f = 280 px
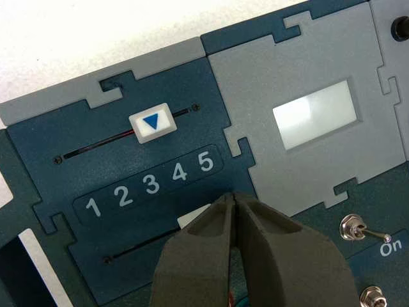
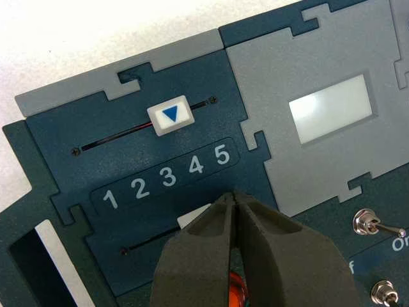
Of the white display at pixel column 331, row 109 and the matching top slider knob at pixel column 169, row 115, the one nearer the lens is the matching top slider knob.
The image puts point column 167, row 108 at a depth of 12 cm.
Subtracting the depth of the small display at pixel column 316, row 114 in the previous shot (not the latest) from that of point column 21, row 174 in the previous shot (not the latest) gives -2 cm.
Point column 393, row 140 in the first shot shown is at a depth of 16 cm.
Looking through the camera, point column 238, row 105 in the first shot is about 15 cm away.
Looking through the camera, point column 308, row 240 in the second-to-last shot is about 8 cm away.
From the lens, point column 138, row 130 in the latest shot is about 14 cm away.
